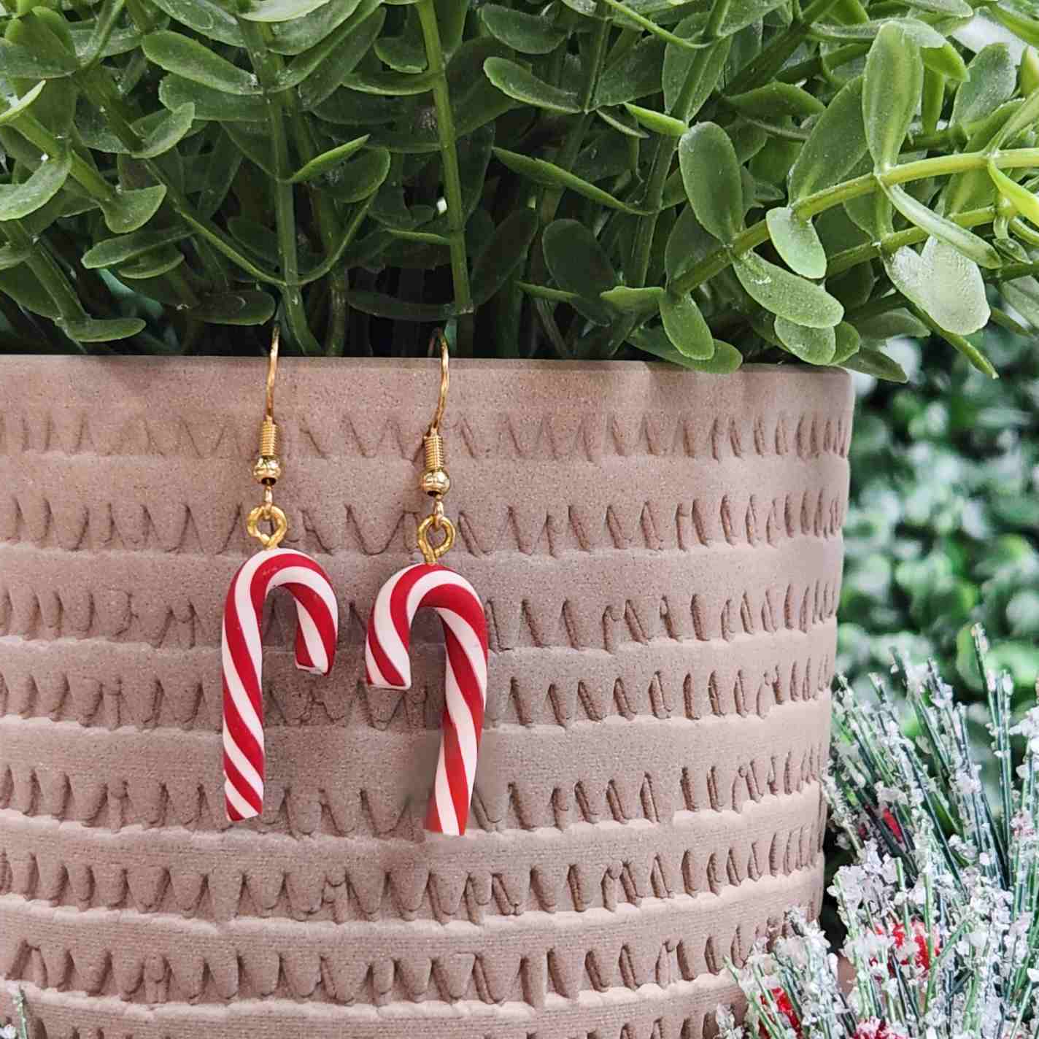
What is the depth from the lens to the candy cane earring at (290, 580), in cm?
43.1
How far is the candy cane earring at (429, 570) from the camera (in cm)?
43.2
